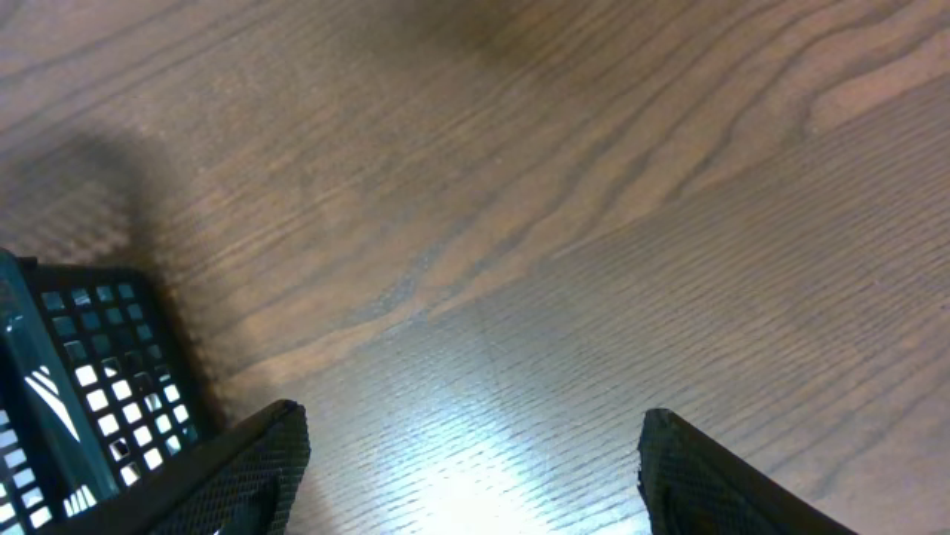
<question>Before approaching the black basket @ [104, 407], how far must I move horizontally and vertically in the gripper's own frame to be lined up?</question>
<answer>It's 16.5cm left and 7.6cm down.</answer>
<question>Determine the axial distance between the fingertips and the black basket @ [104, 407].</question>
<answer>Roughly 9.5cm.</answer>
